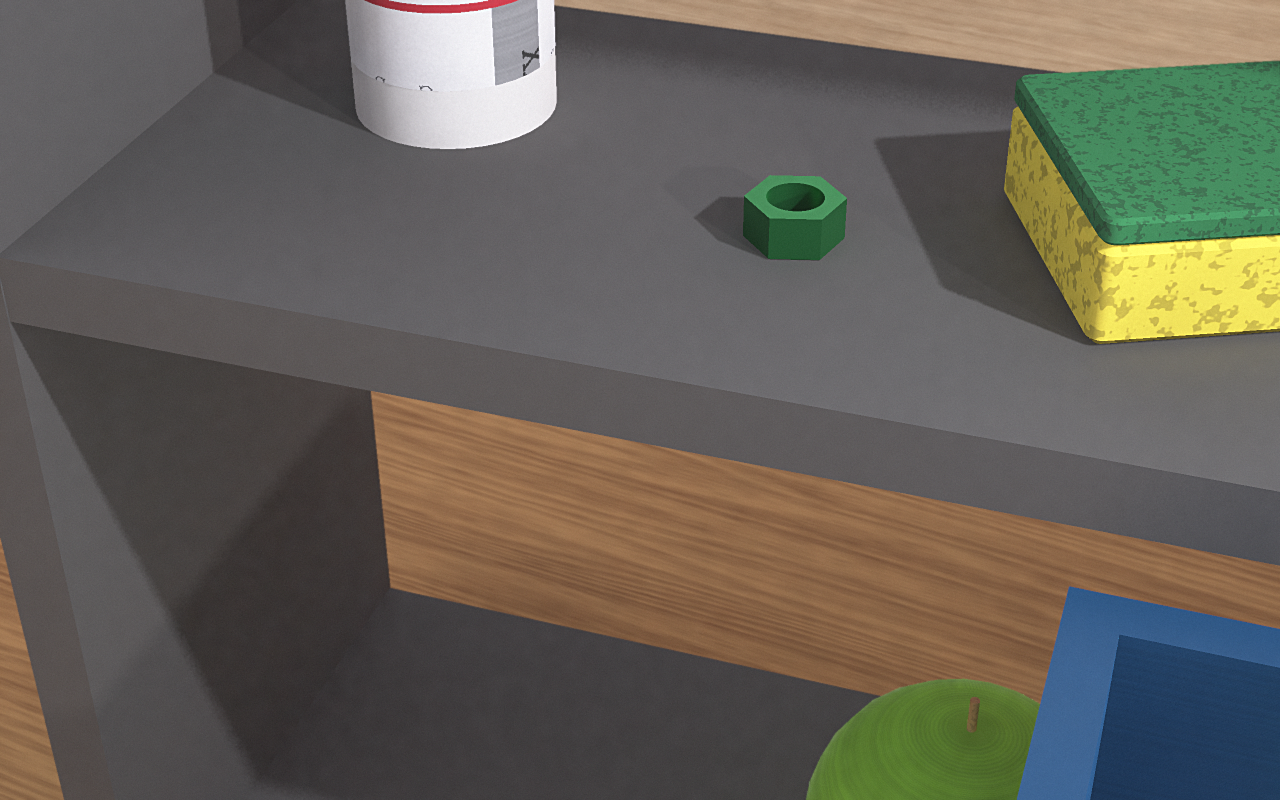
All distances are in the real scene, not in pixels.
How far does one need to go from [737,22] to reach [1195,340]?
8.808ft

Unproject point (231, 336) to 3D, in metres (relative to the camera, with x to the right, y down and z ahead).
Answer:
(-0.086, -0.013, 0.416)

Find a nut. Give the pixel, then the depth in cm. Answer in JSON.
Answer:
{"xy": [794, 217], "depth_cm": 41.7}

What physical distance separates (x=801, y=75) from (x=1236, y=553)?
0.186m

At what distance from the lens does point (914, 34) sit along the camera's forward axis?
298.0 centimetres

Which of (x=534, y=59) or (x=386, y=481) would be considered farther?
(x=386, y=481)

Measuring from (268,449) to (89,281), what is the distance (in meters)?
0.155

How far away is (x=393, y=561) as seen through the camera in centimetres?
71.8

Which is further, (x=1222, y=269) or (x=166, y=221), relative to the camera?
(x=166, y=221)

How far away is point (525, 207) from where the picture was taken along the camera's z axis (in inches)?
17.42

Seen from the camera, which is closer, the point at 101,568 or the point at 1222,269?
the point at 1222,269

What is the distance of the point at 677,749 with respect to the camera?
61.5 centimetres

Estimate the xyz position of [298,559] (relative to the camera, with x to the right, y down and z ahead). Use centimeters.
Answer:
(-10.5, 4.9, 60.4)

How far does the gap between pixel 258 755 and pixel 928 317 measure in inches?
11.52

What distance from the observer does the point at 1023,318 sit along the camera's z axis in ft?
1.323

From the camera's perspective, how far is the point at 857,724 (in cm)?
53.0

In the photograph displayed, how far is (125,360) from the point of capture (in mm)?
485

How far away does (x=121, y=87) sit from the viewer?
46.1cm
